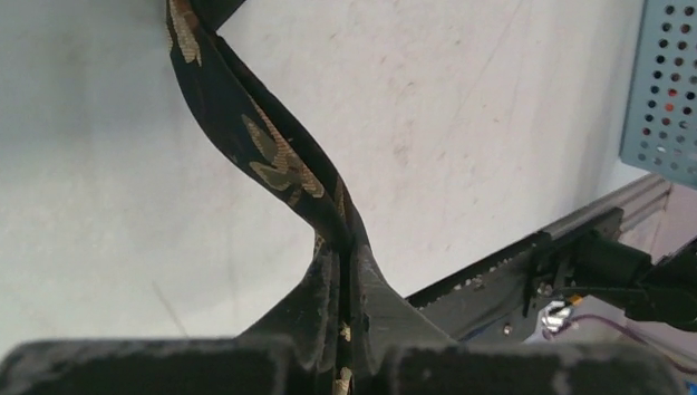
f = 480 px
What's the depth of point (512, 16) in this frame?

0.307m

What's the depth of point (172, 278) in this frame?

0.205m

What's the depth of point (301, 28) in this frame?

0.206m

